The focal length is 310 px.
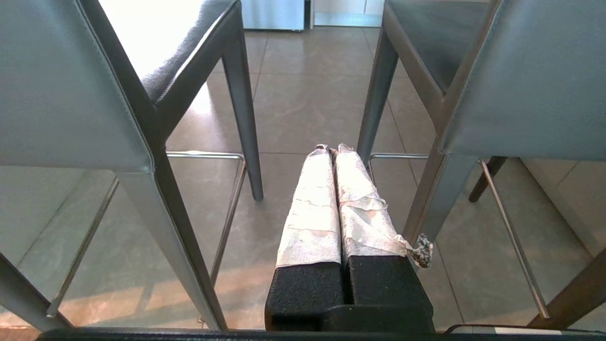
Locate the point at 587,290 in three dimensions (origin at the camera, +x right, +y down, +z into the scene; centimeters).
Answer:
(48.3, 19.7, 52.2)

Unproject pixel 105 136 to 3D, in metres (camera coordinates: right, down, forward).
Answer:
(-0.168, -0.032, 0.257)

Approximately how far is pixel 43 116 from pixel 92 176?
0.902 meters

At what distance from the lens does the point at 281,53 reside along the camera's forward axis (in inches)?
66.01

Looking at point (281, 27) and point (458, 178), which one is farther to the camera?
point (281, 27)

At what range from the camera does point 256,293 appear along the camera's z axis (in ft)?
2.428

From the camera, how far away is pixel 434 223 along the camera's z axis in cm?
40.8

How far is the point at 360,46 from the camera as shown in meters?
1.752

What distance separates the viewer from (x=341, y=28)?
1.930 metres

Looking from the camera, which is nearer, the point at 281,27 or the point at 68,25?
the point at 68,25

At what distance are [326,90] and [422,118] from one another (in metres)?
0.438

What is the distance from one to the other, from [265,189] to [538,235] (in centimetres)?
80.8

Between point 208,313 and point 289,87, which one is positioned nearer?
point 208,313

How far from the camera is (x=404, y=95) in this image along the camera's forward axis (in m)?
1.396

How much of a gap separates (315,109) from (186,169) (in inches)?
22.82

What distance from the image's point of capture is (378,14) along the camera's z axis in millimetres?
1901

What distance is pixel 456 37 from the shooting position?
44.0 cm

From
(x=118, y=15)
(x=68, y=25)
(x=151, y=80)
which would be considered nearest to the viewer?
(x=68, y=25)

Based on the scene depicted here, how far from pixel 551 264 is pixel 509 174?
328 millimetres

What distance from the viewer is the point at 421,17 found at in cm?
49.5

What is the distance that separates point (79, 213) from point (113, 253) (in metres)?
0.200

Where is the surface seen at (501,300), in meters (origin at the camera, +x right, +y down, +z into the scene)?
(0.477, 0.305, 0.740)

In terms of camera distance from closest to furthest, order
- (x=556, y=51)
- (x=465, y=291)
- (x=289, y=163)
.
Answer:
(x=556, y=51) < (x=465, y=291) < (x=289, y=163)
